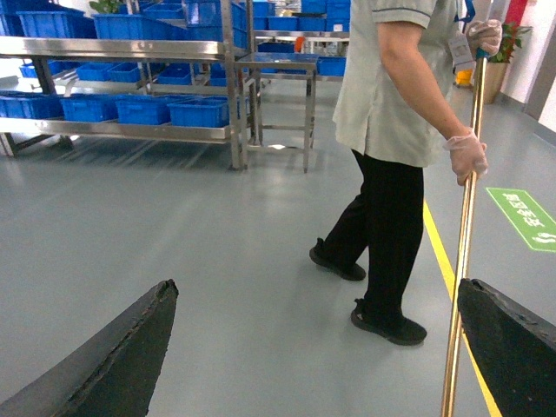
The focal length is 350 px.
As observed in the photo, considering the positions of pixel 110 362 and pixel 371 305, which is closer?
pixel 110 362

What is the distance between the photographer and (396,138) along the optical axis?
924mm

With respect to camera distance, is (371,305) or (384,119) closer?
(384,119)

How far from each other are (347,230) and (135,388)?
1.408 meters

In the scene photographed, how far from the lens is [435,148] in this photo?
95.8 centimetres

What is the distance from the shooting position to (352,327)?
136.5cm

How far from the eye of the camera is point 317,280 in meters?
1.604

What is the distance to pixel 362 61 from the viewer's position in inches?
35.74

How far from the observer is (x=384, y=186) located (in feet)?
3.359

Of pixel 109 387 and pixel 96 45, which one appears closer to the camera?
pixel 109 387

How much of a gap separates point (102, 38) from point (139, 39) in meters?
0.254

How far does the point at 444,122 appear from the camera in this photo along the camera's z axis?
2.535ft

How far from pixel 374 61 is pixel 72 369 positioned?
95.9 cm

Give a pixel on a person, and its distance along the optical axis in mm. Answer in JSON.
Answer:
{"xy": [391, 130], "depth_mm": 920}

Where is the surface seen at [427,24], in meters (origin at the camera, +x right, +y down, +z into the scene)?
(0.313, -0.419, 0.753)

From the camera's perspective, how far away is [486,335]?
0.089 m

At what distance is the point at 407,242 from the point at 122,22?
7.289ft

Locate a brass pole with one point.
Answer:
(460,261)

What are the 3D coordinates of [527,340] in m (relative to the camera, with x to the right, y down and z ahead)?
(0.054, 0.027, 0.077)
